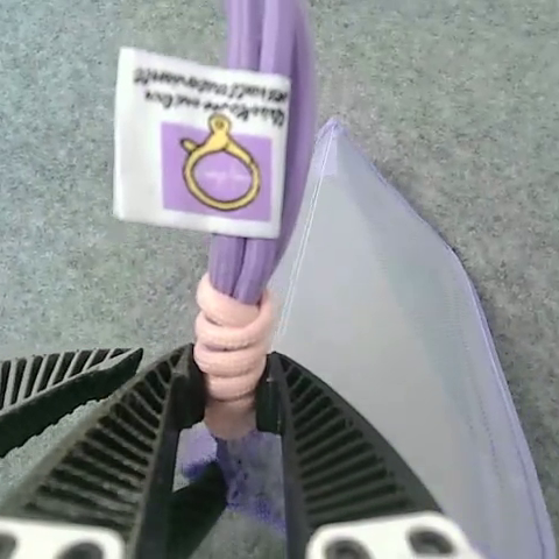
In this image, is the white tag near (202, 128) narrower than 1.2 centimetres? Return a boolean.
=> False
